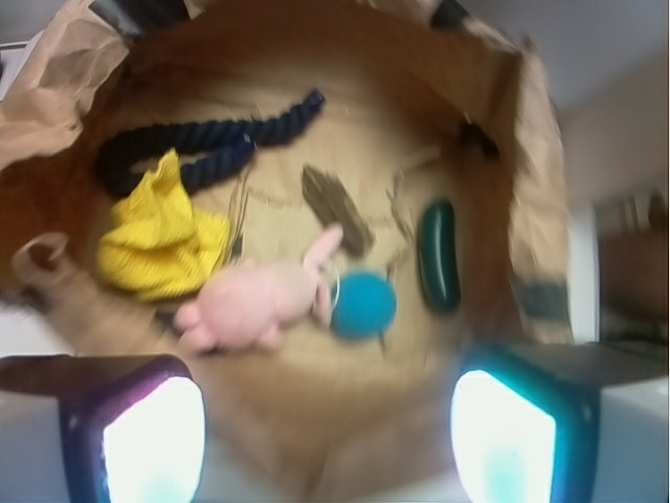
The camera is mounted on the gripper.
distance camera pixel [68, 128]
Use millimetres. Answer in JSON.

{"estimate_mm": 118}

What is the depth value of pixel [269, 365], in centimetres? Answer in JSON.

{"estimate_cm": 20.8}

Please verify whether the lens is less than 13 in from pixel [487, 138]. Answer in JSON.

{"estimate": true}

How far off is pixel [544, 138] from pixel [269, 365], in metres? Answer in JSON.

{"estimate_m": 0.184}

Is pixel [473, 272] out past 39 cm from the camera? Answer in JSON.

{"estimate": false}

